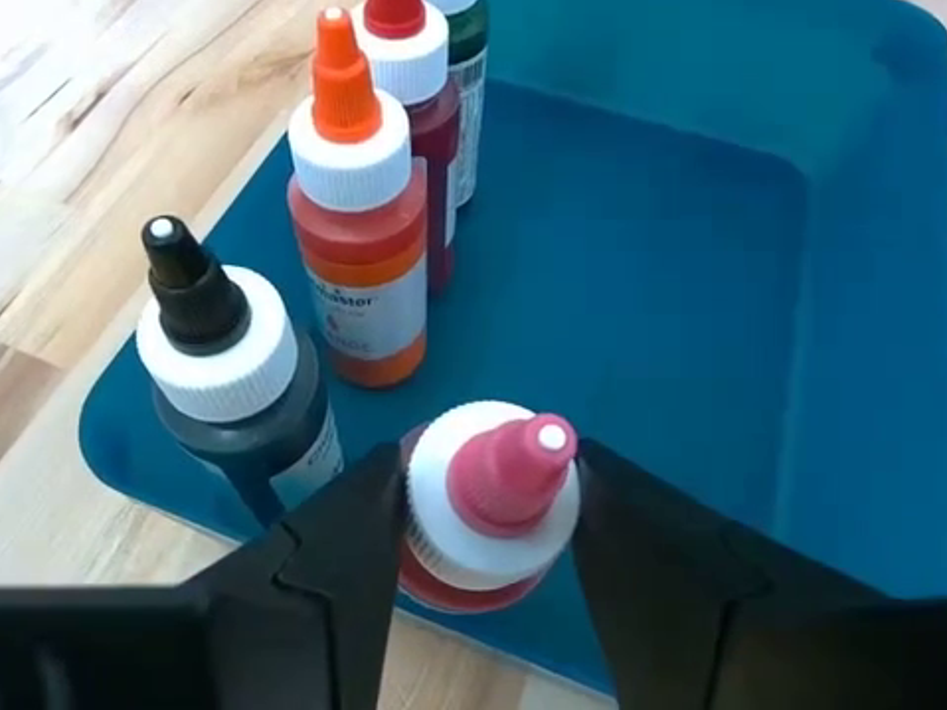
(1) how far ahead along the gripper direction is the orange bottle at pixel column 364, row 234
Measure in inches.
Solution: About 2.2 in.
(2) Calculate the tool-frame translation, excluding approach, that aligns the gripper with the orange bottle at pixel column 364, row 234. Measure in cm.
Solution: 2.6 cm to the left, 3.2 cm up.
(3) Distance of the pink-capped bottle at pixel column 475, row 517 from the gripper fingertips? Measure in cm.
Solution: About 1.9 cm.
